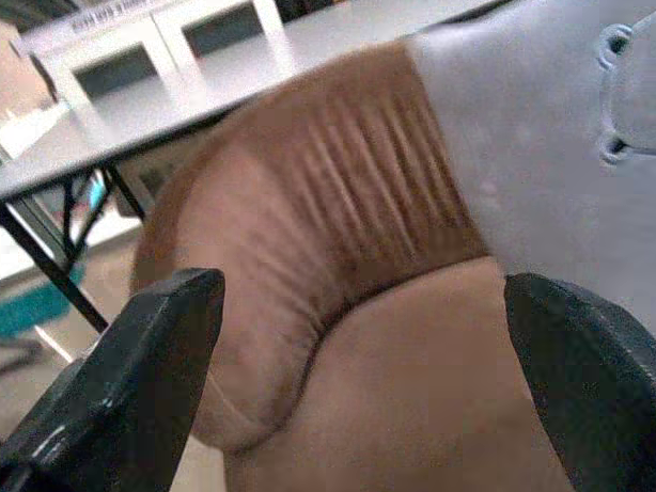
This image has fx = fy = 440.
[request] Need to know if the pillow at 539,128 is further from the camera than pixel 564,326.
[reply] Yes
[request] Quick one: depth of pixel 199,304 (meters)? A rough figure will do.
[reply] Approximately 0.09 meters.
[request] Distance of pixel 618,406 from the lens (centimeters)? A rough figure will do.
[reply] 6 centimeters, roughly.
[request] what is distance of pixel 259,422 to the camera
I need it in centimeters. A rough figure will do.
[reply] Roughly 57 centimeters from the viewpoint.
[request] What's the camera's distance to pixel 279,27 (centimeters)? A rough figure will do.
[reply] Around 128 centimeters.
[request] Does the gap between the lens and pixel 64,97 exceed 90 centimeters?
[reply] Yes
